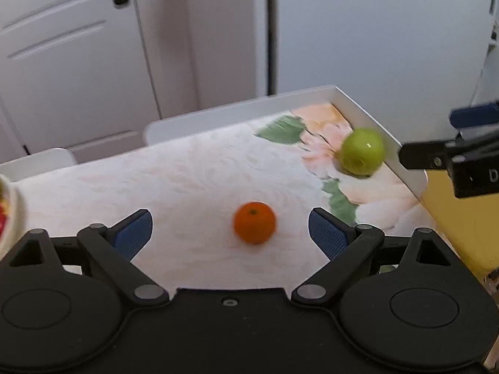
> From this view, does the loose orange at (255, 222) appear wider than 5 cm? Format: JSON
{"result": false}
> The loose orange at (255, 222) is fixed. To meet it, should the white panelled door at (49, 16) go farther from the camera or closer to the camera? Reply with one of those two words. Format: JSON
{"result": "closer"}
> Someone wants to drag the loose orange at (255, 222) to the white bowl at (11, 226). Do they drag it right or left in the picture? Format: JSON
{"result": "left"}
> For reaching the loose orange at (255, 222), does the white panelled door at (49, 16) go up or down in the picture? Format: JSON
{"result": "down"}
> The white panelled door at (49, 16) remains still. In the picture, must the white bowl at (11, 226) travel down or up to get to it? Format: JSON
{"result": "up"}
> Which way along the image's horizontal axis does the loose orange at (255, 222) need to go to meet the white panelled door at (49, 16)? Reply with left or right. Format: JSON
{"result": "left"}
